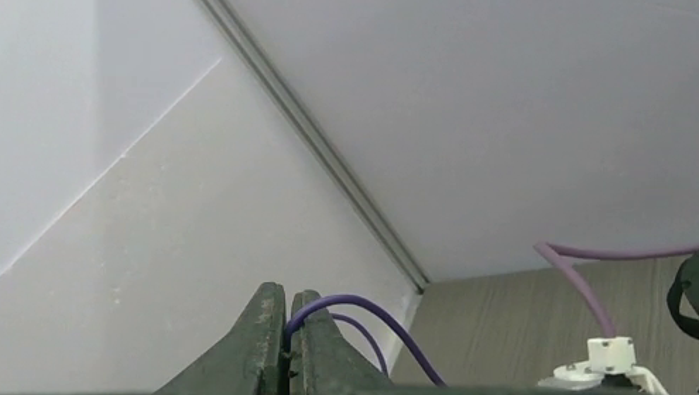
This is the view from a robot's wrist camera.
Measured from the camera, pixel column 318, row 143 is 42.1 in away.
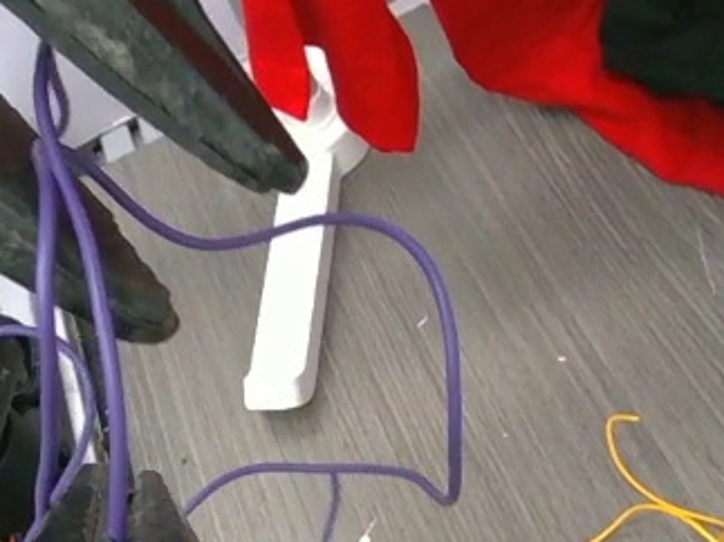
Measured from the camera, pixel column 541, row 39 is 21.4 in away.
